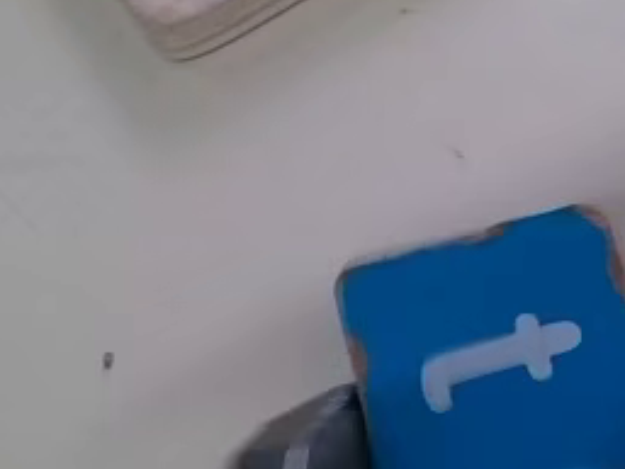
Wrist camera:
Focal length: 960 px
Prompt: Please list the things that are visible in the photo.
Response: Blue tile with a letter, part of a pale object with a layered edge, dark object at the bottom edge, tabletop

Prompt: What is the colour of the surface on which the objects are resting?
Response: White or light grey

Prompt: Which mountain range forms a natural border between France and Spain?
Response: The Pyrenees

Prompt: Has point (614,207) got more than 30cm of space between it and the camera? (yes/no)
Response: No.

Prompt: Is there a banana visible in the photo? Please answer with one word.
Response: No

